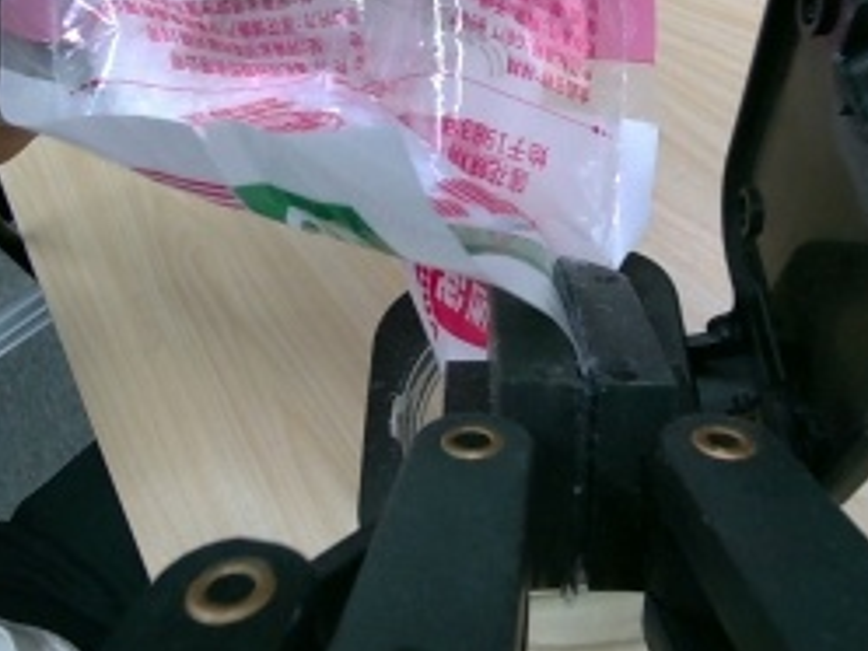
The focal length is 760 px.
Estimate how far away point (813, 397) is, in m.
0.107
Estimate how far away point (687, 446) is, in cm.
7.2
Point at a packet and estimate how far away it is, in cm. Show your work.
Pixel: (330, 33)
Opposite edges: (1, 106), (649, 106)
Size in the image = 649 − 1 = 648 px
Real size ≈ 12.0 cm
Depth = focal length × real size / size in the image = 760 × 12.0 / 648 = 14.1 cm
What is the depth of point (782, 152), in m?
0.133
